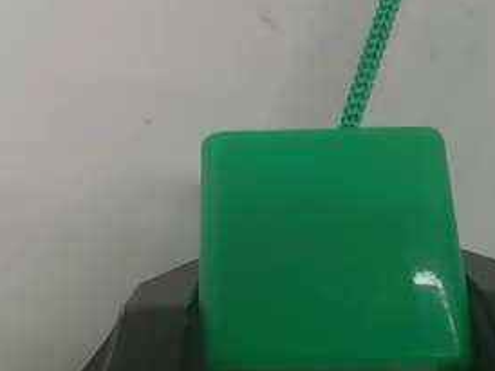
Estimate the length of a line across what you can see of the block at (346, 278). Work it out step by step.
Actual span ≈ 2.8 cm
Edges: (199, 278), (463, 278)
Apparent span = 463 − 199 = 264 px
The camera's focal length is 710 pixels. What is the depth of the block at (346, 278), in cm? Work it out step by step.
Distance from the camera = focal length × actual span / apparent span = 710 × 2.8 / 264 = 7.5 cm
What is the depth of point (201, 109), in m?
0.114
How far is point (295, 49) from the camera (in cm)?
11.5
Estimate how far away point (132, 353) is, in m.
0.069
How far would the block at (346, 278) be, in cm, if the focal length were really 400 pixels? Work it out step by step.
Distance from the camera = focal length × actual span / apparent span = 400 × 2.8 / 264 = 4.2 cm
